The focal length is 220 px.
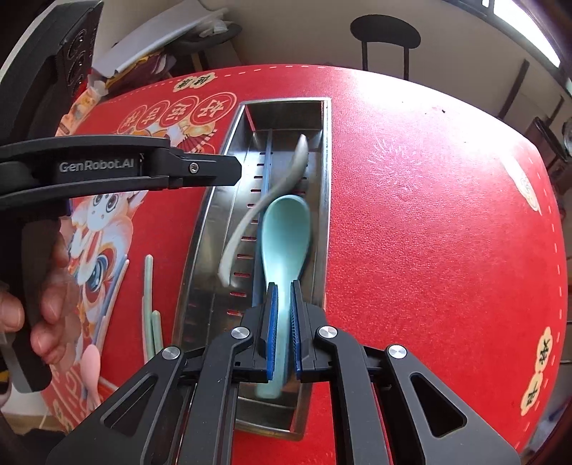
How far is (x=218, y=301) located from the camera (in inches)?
6.74

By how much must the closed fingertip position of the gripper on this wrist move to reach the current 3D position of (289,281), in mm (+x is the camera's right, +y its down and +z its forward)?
(4, -7, 18)

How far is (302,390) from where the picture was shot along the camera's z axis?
0.105 m

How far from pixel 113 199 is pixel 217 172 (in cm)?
23.9

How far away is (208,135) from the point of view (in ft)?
0.822

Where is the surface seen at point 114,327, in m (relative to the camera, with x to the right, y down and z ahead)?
(-0.184, 0.098, 0.177)

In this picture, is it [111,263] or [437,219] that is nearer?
[437,219]

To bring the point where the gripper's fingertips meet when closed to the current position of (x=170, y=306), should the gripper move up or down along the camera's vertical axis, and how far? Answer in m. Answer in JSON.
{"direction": "down", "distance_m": 0.026}

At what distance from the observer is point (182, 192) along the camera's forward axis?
221 millimetres

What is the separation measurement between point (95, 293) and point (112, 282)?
4.3cm

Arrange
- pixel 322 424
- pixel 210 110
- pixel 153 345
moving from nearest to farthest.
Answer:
pixel 322 424
pixel 153 345
pixel 210 110

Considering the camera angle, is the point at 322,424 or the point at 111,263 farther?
the point at 111,263

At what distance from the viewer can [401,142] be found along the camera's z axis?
8.01 inches

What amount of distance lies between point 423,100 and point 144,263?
1.377 ft

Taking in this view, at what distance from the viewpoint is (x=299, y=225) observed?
16.0cm

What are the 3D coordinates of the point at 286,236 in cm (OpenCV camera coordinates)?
(0.3, -0.1, 16.1)

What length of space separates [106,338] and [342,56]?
1.203m

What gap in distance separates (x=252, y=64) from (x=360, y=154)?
1075 millimetres

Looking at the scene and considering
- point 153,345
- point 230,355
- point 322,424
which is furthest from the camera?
point 153,345

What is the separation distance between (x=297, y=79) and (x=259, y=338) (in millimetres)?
340

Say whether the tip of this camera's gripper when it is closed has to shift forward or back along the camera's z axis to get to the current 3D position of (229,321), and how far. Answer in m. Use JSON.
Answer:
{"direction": "forward", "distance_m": 0.036}

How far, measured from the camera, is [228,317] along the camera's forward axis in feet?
0.545

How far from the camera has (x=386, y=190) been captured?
0.186 meters

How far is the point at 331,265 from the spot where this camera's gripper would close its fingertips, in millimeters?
58

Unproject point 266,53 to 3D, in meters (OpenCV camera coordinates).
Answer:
(-0.073, -0.905, 0.801)

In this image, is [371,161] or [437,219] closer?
[437,219]

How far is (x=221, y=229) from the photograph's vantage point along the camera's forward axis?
181 mm
